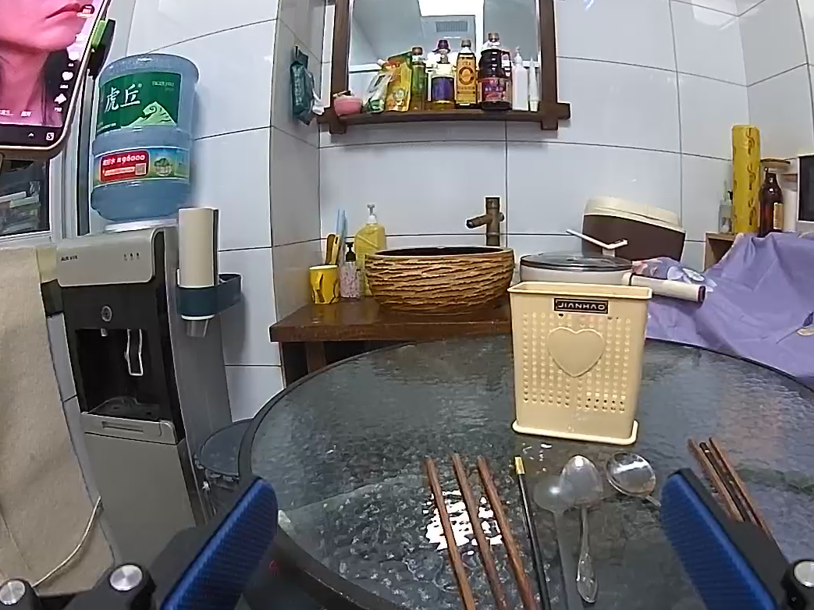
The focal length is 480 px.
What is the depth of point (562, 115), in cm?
136.6
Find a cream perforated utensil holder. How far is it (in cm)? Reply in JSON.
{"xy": [581, 370], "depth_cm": 47.6}
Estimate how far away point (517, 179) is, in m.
1.46
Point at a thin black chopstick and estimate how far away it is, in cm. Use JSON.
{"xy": [533, 538], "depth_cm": 33.6}
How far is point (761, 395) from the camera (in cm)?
58.9
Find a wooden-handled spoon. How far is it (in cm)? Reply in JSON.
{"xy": [632, 475], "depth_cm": 38.6}
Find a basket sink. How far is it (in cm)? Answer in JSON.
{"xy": [441, 276], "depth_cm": 108.8}
